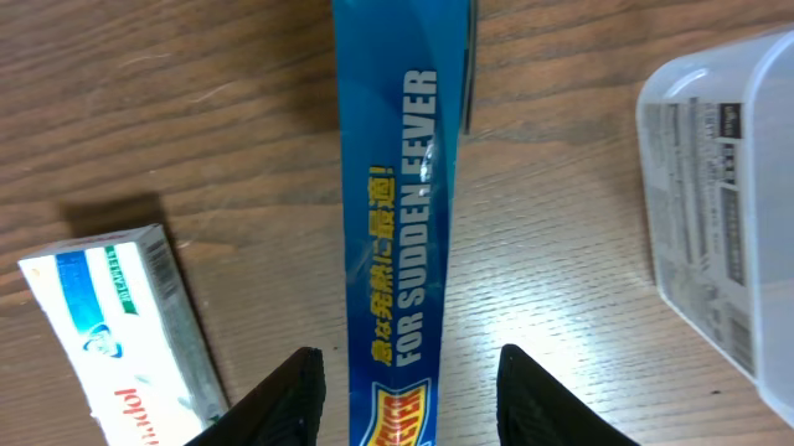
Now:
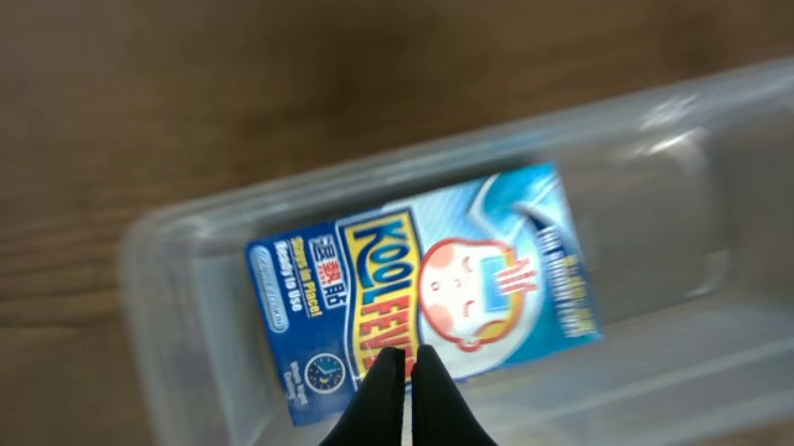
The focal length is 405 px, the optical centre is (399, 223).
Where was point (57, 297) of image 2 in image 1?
hidden
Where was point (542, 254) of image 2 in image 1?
out of view
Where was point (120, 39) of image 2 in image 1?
out of view
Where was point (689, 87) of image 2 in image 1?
out of view
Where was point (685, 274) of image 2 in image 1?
out of view
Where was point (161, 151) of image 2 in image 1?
out of view
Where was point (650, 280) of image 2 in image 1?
out of view
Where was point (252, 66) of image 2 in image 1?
out of view
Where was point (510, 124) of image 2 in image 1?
out of view
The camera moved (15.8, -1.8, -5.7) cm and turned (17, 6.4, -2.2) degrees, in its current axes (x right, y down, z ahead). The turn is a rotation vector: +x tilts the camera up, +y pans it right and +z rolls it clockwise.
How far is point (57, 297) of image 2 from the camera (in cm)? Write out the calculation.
In image 1: hidden, so can't triangulate
Depth ≈ 23.3 cm
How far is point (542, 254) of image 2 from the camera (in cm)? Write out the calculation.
In image 1: out of view, so can't triangulate
Depth ≈ 22.0 cm
